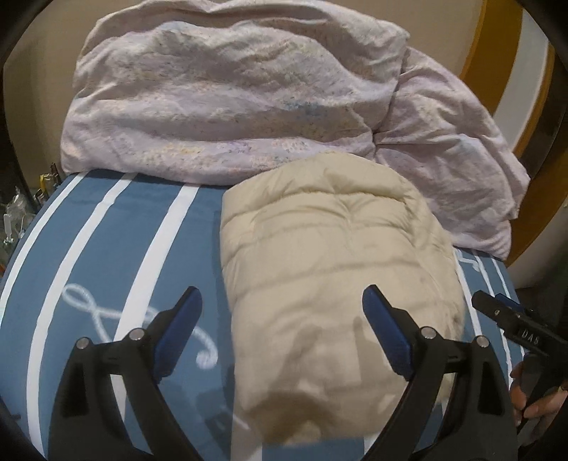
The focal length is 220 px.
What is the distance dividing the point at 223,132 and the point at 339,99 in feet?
0.57

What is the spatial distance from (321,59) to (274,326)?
1.076 feet

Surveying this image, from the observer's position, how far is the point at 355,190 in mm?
223

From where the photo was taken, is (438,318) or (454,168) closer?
(438,318)

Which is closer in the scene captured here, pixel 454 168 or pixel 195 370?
pixel 195 370

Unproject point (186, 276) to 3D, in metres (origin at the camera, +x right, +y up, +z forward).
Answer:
(-0.107, -0.049, 0.223)

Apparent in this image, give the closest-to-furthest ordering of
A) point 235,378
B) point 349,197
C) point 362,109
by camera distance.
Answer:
point 235,378, point 349,197, point 362,109

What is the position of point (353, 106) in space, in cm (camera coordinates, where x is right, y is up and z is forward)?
(10.3, 18.3, 26.9)

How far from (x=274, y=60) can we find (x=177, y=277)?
0.30m

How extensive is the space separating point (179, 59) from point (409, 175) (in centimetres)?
42.1

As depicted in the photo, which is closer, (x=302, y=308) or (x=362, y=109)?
(x=302, y=308)

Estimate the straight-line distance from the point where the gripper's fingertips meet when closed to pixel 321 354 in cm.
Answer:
5.7

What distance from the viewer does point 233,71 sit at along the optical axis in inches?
9.28

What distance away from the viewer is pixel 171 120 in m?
0.26

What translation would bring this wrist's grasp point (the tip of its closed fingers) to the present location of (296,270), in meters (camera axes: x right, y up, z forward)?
(0.011, 0.004, 0.042)

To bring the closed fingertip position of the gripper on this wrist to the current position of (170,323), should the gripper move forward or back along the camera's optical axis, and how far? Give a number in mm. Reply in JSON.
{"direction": "back", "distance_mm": 56}

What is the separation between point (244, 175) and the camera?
30.7cm

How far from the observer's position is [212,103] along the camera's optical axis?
26.0cm

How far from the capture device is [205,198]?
1.012ft

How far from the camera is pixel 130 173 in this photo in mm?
308

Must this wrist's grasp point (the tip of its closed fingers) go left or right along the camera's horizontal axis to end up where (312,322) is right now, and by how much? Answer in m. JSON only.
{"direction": "right", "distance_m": 0.022}

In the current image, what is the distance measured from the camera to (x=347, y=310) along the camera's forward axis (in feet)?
0.49

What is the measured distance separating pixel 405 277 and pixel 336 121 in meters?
0.24

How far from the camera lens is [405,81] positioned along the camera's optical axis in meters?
0.27

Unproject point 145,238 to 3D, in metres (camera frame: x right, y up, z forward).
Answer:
(-0.175, -0.008, 0.239)

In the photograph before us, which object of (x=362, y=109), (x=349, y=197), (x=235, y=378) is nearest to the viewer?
(x=235, y=378)

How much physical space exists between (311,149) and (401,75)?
23.1 cm
